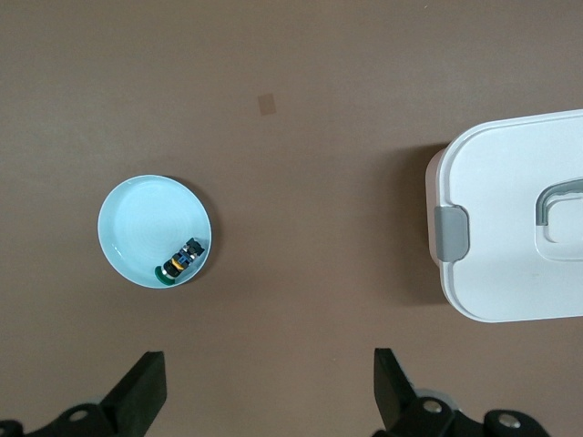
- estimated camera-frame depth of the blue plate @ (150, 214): 0.57 m
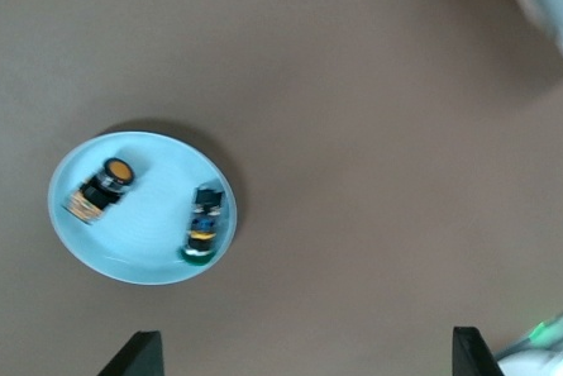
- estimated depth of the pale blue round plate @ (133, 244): 0.55 m
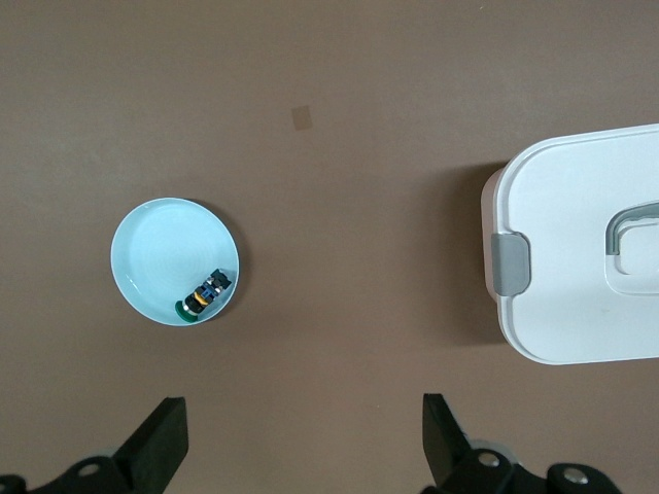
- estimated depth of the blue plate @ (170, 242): 0.57 m
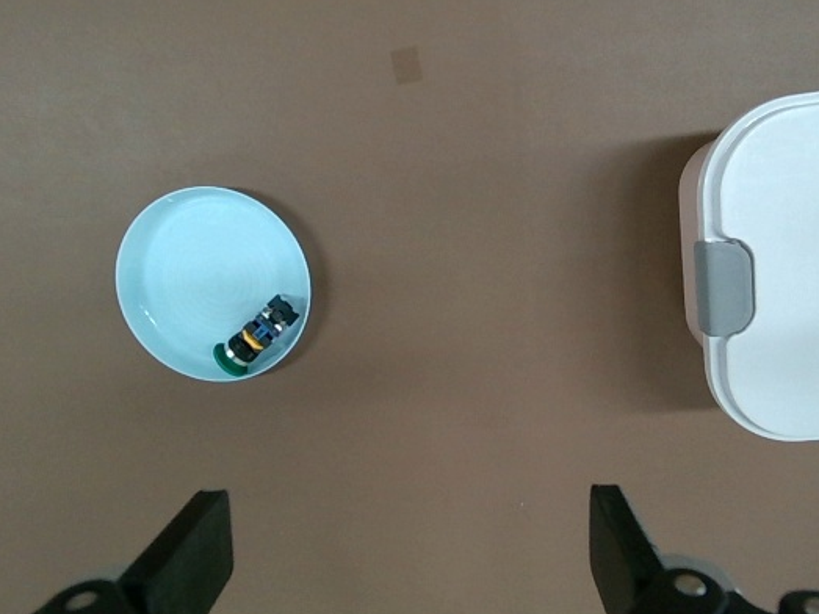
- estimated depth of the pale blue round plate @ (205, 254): 0.57 m
